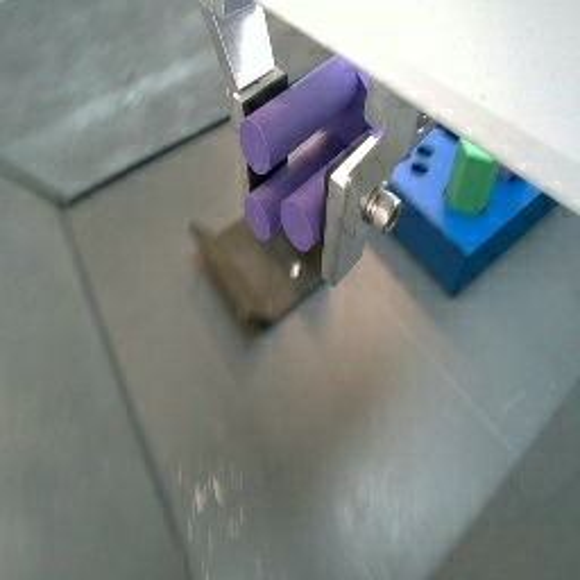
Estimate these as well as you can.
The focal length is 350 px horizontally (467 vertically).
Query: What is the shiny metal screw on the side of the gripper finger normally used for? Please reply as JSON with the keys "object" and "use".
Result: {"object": "metal screw", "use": "fastening parts together"}
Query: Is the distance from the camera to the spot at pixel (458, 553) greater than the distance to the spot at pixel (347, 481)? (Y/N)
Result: N
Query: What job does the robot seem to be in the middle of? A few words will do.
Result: Gripping and moving a purple part
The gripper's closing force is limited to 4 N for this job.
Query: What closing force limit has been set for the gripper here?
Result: The gripper's closing force is limited to 4 N.
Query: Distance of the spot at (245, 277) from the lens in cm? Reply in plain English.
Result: The camera is 38.5 centimeters from the spot at (245, 277).
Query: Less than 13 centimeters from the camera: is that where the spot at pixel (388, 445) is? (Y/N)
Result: N
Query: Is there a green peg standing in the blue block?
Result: Yes, a green peg is standing in the blue block.
